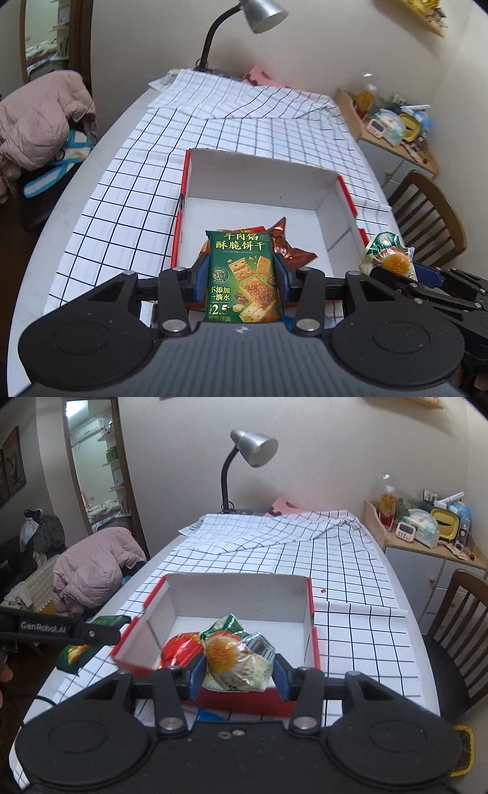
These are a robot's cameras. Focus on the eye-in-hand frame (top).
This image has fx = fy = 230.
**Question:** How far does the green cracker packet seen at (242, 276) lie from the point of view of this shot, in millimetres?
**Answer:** ~133 mm

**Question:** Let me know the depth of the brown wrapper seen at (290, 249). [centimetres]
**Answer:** ~32.9 cm

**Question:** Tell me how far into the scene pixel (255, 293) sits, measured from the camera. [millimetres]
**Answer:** ~127 mm

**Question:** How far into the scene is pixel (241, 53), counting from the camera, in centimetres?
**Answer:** ~85.4 cm

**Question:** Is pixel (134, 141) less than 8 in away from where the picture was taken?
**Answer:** nope

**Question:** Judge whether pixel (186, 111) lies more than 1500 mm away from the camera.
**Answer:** nope

